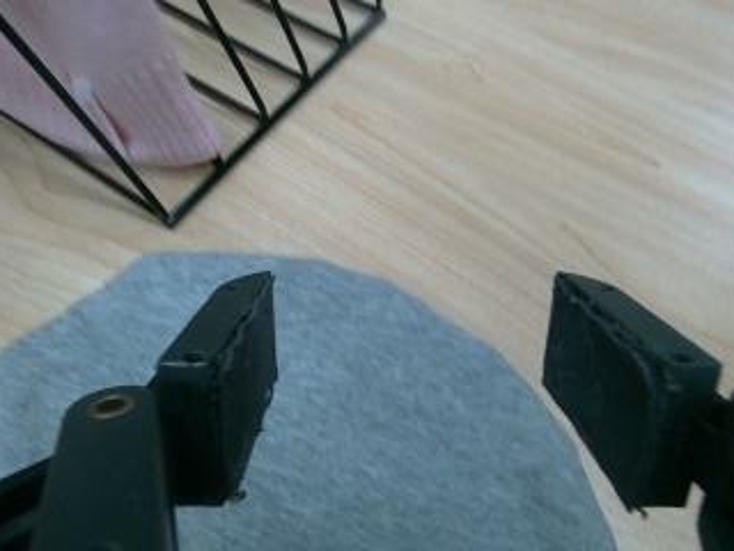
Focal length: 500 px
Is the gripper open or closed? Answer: Open
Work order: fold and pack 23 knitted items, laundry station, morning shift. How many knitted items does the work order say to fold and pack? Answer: 23 items
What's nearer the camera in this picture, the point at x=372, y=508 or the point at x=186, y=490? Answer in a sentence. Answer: The point at x=186, y=490 is closer.
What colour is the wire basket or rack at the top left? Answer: The wire basket or rack is black.
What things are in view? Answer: Grey fabric item, pink ribbed fabric item, black wire frame, wooden surface, black gripper jaws
